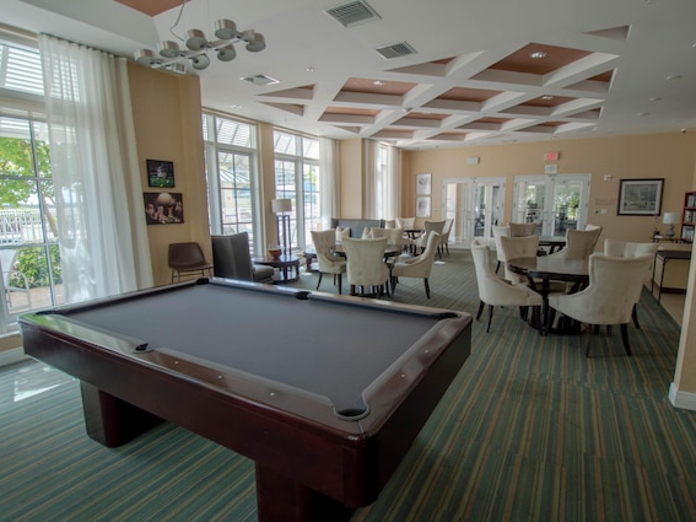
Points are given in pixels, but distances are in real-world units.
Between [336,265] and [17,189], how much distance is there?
12.8ft

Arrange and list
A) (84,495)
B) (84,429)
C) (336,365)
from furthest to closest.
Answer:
(84,429) > (84,495) > (336,365)

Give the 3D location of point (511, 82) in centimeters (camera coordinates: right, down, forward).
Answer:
(228, -248, 509)

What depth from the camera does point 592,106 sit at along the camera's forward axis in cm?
640

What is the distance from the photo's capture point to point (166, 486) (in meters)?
2.01

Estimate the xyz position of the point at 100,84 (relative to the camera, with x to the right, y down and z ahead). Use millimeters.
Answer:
(-2639, -1886, 3996)

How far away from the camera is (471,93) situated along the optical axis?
6.27 meters

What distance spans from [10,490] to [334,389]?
203 centimetres

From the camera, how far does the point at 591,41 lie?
3746 millimetres

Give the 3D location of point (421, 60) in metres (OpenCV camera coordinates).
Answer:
(0.86, -2.32, 4.26)

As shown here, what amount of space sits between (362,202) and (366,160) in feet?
3.62

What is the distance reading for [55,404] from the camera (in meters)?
2.85

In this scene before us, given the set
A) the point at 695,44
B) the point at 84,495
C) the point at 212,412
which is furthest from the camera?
the point at 695,44

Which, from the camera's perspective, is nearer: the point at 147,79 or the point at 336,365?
the point at 336,365

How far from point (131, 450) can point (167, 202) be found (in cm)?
332

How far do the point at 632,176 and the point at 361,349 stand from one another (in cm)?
1054

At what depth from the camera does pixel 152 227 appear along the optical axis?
473 cm

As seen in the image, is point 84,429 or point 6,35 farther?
point 6,35

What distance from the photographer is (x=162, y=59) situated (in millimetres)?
2878

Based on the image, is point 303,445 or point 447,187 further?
point 447,187

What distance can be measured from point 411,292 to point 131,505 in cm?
465

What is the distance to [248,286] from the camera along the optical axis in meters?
2.92

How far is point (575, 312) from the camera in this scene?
354 centimetres
